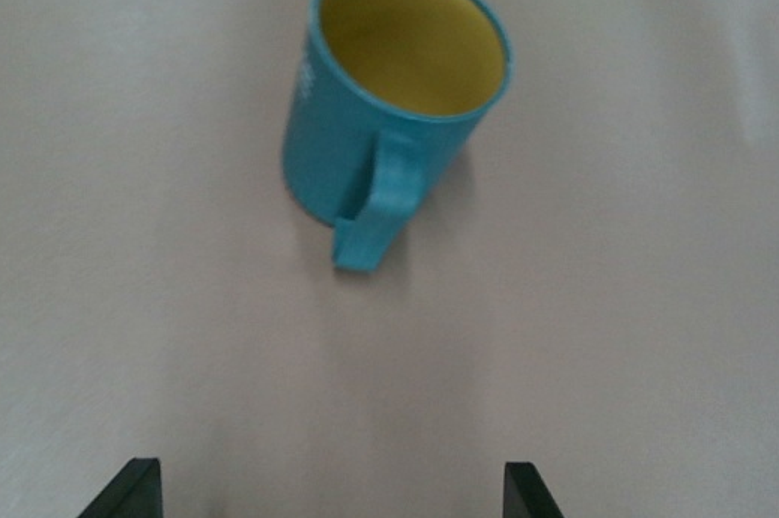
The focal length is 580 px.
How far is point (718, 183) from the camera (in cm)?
37.8
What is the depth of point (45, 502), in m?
0.200
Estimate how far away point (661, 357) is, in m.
0.302
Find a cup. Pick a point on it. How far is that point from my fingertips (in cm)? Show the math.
Where the fingertips would meet: at (335, 471), depth ≈ 16.4 cm
Cup: at (405, 65), depth ≈ 26.6 cm
Ahead = object depth - fingertip depth = 26.6 - 16.4 = 10.2 cm
Right of the fingertips ≈ 2.6 cm
Down from the fingertips ≈ -14.8 cm
Distance = sqrt(ahead^2 + right^2 + down^2) = sqrt(10.2^2 + 2.6^2 + (-14.8)^2) = 18.2 cm
